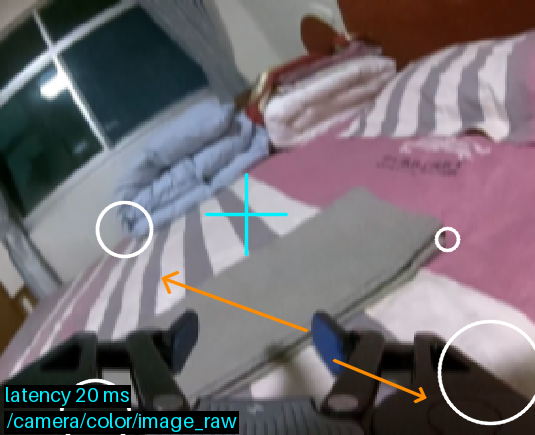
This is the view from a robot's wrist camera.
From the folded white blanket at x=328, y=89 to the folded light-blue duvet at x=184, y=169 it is five hundred six millimetres.
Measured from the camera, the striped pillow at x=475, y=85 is three hundred fifty-seven millimetres away.
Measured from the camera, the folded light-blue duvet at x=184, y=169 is eight hundred seventy millimetres away.
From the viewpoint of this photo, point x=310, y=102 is eight hundred forty-five millimetres away.
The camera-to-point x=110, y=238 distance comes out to one thousand six hundred forty-one millimetres.
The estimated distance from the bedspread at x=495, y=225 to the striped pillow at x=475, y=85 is three hundred five millimetres.
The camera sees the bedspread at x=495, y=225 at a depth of two hundred two millimetres.
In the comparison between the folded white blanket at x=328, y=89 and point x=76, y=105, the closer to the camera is the folded white blanket at x=328, y=89.
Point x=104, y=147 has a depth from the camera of one thousand five hundred ninety-eight millimetres.
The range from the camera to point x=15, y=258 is one thousand three hundred twenty-six millimetres.
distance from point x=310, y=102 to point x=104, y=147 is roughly one thousand three hundred fifty-eight millimetres
